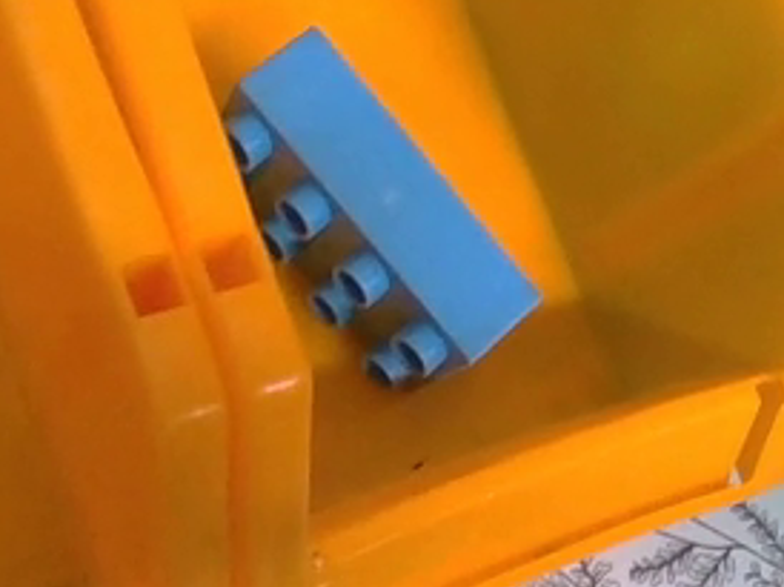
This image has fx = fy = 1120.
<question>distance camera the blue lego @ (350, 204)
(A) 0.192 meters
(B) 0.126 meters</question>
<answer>(A)</answer>
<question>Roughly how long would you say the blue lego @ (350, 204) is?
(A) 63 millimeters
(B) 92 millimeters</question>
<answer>(A)</answer>
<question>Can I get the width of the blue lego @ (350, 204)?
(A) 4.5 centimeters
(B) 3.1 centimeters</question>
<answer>(B)</answer>
